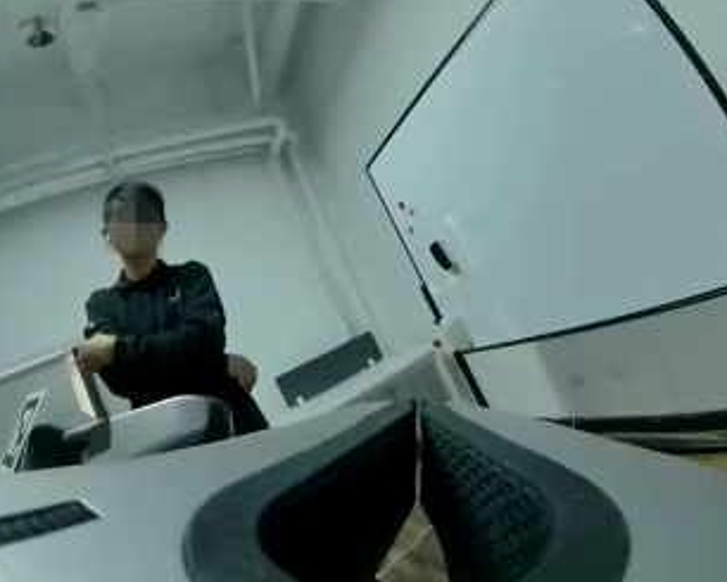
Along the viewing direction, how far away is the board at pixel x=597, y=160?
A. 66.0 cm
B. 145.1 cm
A
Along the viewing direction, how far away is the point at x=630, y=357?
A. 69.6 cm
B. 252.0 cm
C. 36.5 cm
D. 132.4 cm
D
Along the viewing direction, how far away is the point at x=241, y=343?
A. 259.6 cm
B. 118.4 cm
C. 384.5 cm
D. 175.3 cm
A
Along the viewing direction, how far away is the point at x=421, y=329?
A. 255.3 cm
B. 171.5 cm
A
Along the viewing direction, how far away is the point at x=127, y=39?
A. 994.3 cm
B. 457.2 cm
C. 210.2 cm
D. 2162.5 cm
C
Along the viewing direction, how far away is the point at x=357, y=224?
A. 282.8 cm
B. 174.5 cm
A
